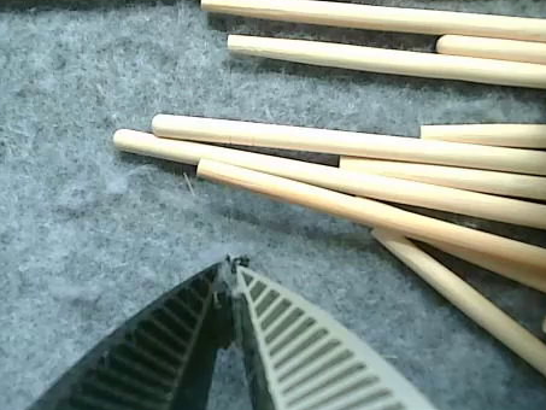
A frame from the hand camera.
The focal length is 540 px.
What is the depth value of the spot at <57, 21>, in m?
0.147 metres
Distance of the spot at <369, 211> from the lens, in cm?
12.8 centimetres
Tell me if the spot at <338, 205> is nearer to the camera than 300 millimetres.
yes
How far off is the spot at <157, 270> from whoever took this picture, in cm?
13.9 centimetres
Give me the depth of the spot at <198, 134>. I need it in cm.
13.7 centimetres
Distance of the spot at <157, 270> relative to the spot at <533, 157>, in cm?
9.5 centimetres
